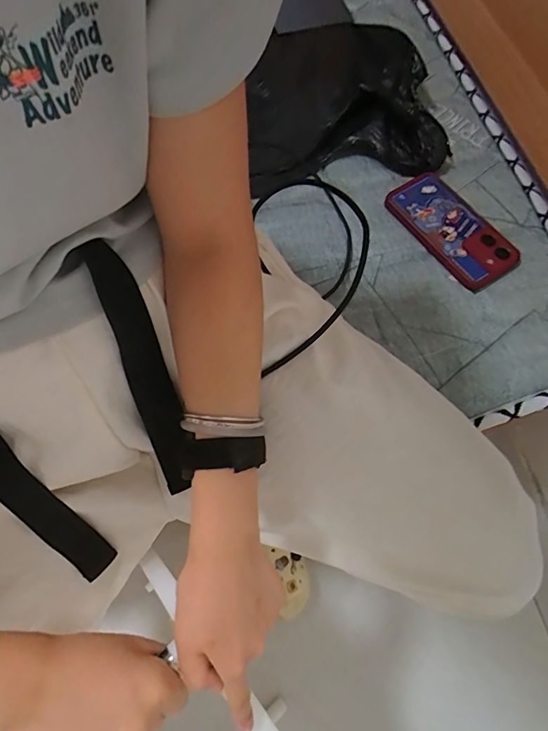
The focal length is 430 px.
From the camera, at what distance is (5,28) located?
138mm

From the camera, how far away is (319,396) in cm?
35.5

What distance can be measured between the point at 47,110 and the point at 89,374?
168 millimetres

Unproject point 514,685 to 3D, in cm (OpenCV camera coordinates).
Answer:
(38.6, 51.4, 68.5)

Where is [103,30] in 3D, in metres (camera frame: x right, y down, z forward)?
(-0.066, -0.129, 0.164)

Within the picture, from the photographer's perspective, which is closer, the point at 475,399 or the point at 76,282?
the point at 76,282

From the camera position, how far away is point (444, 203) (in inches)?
20.73

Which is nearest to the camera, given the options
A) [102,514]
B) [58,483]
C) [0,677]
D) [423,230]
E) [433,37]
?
[0,677]

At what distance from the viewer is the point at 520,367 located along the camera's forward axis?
466 millimetres

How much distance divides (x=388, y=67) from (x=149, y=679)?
678 mm

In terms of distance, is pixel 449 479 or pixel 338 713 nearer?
pixel 449 479

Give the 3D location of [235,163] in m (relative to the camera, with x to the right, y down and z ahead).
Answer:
(-0.023, -0.119, 0.252)

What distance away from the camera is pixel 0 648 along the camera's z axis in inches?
9.85

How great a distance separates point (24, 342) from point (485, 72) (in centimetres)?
69.1

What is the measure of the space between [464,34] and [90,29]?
655 millimetres

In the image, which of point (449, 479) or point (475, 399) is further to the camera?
point (475, 399)

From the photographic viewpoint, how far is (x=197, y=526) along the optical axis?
0.953 feet

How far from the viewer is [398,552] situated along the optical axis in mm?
371

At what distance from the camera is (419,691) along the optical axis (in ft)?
2.29

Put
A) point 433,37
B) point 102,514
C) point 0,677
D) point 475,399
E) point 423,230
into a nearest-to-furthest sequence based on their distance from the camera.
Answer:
point 0,677, point 102,514, point 475,399, point 423,230, point 433,37

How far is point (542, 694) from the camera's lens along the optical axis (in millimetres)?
675

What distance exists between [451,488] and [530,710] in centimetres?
58.8

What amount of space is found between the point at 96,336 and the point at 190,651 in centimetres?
21.5
